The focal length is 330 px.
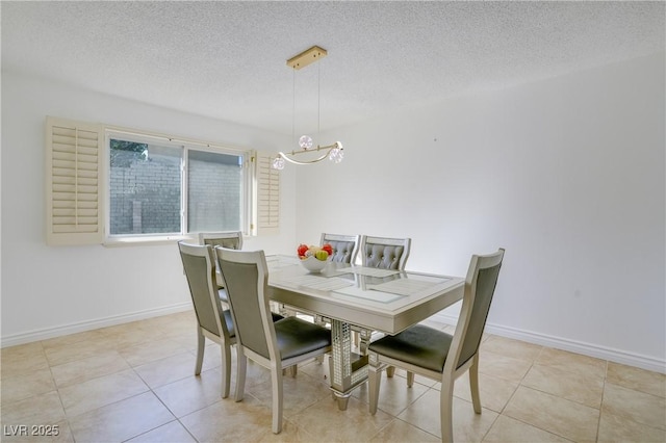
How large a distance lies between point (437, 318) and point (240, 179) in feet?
10.3

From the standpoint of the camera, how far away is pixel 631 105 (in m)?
2.61

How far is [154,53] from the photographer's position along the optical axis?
8.15ft

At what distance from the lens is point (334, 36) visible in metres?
2.25

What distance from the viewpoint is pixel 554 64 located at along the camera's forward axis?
2695 mm

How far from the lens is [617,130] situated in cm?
266

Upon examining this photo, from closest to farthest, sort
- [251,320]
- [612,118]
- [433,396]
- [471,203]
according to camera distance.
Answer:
1. [251,320]
2. [433,396]
3. [612,118]
4. [471,203]

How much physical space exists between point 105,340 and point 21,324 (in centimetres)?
72

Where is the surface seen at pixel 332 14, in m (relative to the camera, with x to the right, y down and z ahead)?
(0.00, -1.26, 2.00)

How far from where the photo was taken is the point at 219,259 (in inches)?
74.3

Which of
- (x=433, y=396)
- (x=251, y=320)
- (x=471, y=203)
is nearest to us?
(x=251, y=320)

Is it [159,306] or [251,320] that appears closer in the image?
[251,320]

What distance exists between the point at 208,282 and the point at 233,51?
1.70m

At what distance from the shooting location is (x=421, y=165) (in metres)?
3.78

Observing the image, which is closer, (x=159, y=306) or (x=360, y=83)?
(x=360, y=83)

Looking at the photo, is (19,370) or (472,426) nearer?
(472,426)

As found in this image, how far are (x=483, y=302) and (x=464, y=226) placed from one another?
6.15ft

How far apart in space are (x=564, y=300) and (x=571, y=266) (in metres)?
0.30

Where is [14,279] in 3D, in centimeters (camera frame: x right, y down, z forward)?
(-283, 51, 292)

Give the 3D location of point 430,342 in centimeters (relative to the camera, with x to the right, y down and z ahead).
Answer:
(55, 69, 186)

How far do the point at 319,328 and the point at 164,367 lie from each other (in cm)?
133

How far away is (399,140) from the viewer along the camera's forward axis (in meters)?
3.97

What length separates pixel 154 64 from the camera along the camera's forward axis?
2670 mm
